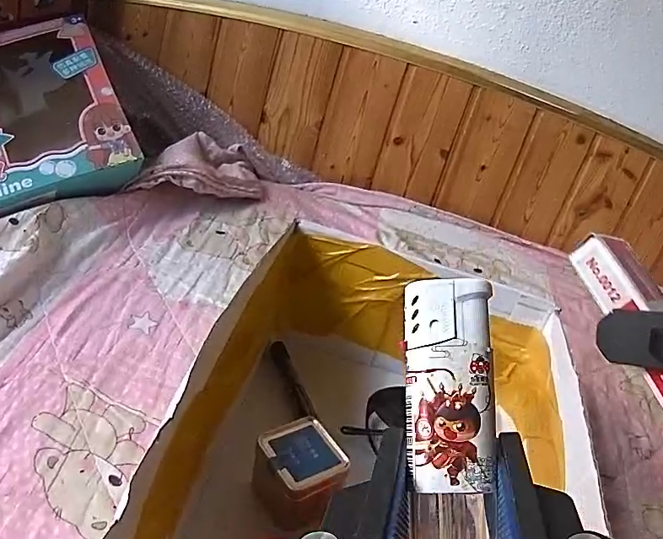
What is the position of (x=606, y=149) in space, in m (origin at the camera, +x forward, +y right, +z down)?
(0.644, 0.377, -0.177)

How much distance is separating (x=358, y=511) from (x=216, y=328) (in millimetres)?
212

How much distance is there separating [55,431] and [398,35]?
60.0cm

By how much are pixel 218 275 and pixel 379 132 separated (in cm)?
31.9

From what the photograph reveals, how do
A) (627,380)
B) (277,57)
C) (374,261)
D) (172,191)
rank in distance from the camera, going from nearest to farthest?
(374,261) → (627,380) → (172,191) → (277,57)

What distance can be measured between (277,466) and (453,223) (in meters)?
0.513

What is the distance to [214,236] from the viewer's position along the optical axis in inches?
23.38

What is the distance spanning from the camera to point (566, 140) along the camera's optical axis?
25.73 inches

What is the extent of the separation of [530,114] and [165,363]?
1.803 feet

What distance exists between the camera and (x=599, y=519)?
21.4cm

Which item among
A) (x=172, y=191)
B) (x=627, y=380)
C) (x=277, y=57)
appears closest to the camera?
(x=627, y=380)

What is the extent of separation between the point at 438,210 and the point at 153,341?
0.461m

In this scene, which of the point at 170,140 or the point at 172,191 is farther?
the point at 170,140

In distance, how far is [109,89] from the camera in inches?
23.03

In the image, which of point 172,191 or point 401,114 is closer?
point 172,191

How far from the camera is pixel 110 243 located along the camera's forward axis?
20.98 inches

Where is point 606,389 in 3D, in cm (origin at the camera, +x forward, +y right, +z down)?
(50.0, 29.8, 13.1)

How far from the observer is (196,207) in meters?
0.634

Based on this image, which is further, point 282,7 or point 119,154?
point 282,7

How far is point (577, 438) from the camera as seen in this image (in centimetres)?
27.4

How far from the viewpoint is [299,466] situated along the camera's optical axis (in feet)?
0.988

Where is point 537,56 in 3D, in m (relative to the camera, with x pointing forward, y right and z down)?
(0.614, 0.261, -0.293)

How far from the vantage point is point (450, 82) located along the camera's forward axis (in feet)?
2.143
